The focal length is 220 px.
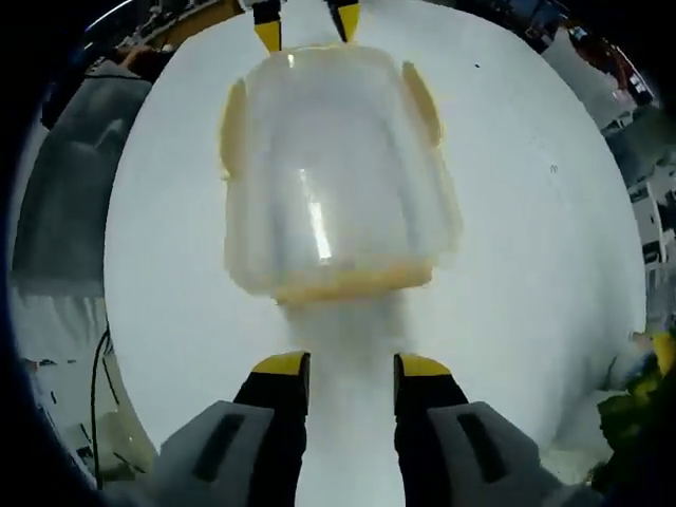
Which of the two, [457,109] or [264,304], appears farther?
[457,109]

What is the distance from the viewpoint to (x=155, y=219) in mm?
163

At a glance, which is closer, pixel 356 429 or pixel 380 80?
pixel 356 429

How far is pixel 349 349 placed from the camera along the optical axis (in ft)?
0.487

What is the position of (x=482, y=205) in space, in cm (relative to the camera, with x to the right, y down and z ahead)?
(12.1, -4.6, 16.9)

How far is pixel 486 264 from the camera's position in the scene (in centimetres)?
16.0

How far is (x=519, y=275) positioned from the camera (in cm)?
16.0

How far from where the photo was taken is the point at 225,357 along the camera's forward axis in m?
0.144

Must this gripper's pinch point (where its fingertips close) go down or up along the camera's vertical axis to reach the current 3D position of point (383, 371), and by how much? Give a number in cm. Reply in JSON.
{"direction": "down", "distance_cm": 2.8}

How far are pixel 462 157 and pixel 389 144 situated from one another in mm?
72

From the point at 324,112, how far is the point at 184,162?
0.155 m

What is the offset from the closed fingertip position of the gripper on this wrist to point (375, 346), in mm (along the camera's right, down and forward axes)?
(9, 9, 21)

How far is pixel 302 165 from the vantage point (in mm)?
171

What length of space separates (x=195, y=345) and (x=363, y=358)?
0.453 ft

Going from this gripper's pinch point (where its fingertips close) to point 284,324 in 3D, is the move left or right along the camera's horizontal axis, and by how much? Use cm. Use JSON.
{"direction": "left", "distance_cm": 5.5}

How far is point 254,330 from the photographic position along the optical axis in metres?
0.149

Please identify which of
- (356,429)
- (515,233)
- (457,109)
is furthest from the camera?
(457,109)

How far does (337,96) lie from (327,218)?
0.138 m

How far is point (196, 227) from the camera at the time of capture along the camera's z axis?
0.530 ft

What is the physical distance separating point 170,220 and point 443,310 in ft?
0.828

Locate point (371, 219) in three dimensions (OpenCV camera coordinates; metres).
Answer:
(0.019, -0.028, 0.164)

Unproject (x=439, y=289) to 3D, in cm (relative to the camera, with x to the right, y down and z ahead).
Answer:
(7.0, 2.5, 15.7)

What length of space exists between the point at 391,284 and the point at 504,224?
124mm

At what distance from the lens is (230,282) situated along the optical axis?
0.155m

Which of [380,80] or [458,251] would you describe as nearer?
[458,251]

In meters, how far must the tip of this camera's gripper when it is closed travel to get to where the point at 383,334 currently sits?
0.028

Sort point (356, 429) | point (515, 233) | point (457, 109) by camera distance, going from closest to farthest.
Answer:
point (356, 429) → point (515, 233) → point (457, 109)
